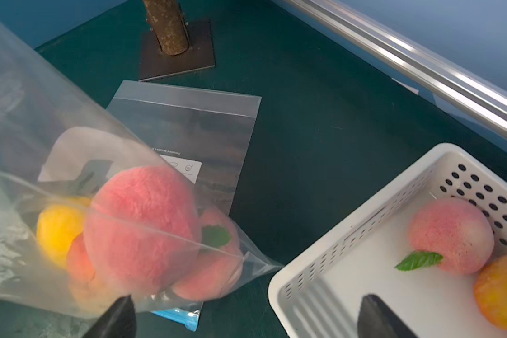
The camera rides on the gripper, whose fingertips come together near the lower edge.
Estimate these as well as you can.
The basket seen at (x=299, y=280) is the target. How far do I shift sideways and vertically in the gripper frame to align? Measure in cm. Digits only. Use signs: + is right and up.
(5.7, -16.0)

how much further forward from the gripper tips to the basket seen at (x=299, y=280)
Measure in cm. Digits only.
15.3

